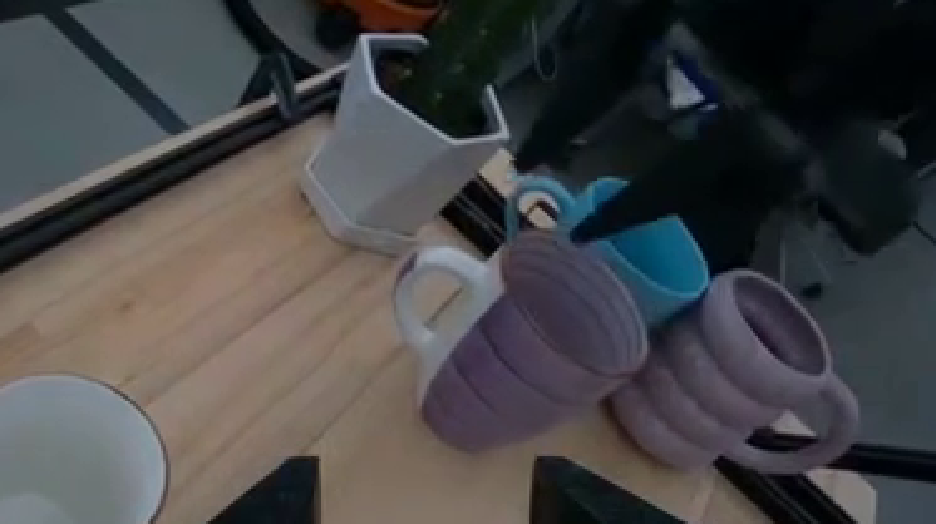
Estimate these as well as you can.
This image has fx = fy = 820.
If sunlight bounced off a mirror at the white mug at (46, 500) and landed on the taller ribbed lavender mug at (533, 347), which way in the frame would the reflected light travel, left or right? Right.
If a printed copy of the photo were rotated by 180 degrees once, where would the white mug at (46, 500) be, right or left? Right.
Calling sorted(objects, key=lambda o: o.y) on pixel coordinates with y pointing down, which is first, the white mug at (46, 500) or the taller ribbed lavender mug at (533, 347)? The taller ribbed lavender mug.
